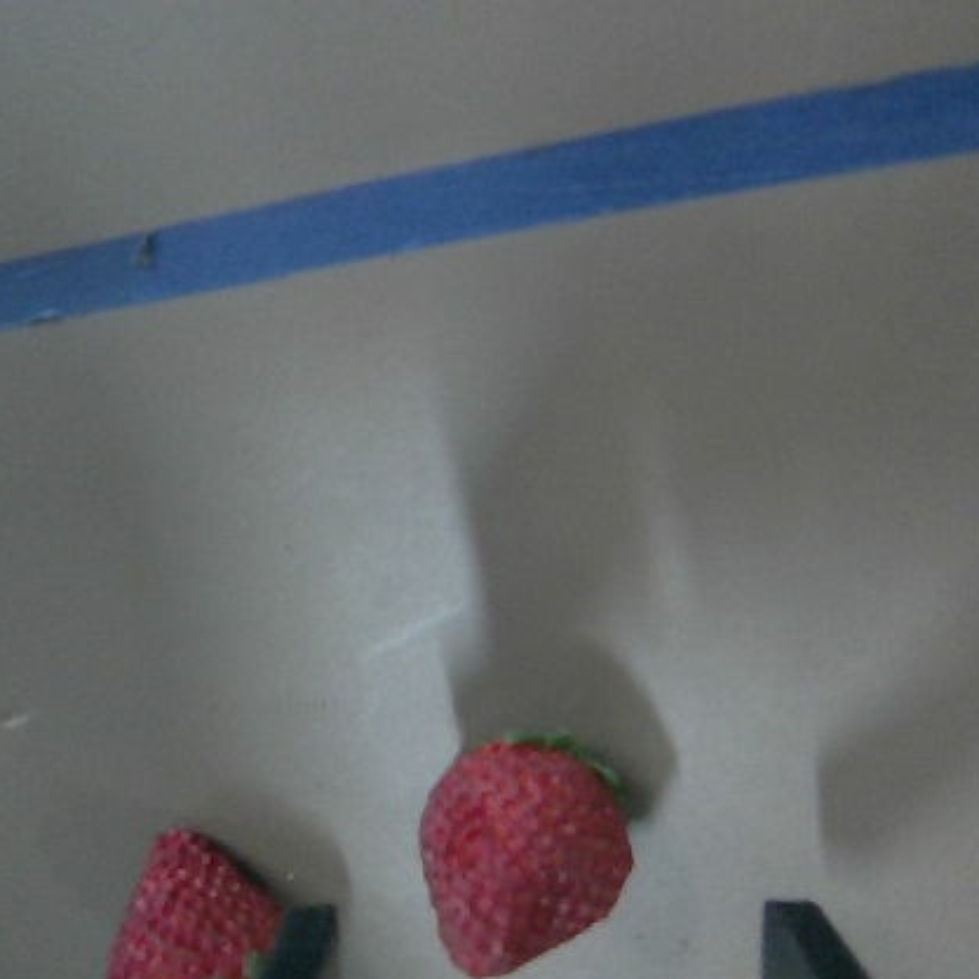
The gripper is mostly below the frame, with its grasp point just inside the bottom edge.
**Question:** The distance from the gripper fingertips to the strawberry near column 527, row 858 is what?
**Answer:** 2.2 cm

